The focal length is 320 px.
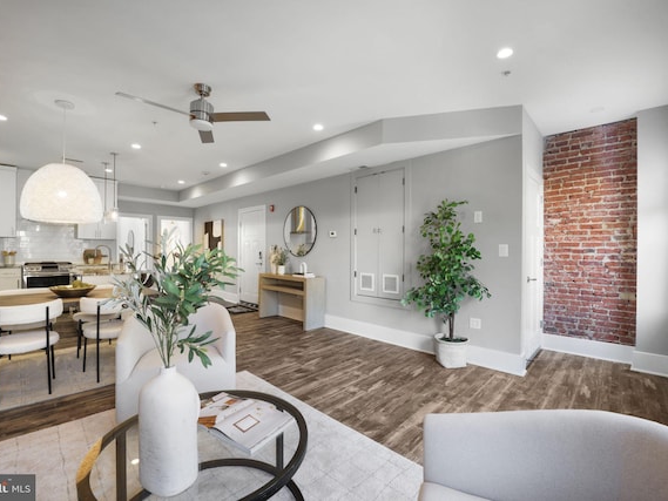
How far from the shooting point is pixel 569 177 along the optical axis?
3911 mm

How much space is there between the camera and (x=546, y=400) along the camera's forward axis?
8.84ft

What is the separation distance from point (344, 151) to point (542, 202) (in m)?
2.62

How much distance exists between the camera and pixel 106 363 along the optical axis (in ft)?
10.8

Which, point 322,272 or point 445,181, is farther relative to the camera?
point 322,272

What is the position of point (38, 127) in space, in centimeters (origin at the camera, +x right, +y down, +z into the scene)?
(-351, -146, 371)

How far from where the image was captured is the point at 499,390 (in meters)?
2.88

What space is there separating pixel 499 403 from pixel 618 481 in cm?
191

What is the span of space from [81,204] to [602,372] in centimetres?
540

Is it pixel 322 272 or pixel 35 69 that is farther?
pixel 322 272

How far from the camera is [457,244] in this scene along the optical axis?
3409 mm

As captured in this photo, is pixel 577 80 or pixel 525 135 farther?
pixel 525 135

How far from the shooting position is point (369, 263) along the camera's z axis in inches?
181

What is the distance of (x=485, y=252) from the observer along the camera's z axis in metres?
3.48

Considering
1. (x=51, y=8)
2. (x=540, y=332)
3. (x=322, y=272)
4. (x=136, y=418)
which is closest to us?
(x=136, y=418)

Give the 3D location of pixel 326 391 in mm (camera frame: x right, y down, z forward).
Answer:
(-64, 1235, 2777)

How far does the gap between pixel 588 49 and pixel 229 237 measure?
6.80m

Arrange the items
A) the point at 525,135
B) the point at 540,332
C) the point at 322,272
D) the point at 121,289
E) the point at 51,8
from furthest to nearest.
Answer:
the point at 322,272, the point at 540,332, the point at 525,135, the point at 51,8, the point at 121,289

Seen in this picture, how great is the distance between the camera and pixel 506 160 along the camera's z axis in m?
3.34

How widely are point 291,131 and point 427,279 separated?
8.12 ft

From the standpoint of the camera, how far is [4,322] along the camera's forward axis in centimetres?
242

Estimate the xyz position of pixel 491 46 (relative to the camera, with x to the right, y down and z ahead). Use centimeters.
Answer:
(112, -146, 227)

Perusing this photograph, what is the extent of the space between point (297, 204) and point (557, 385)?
4.37 meters
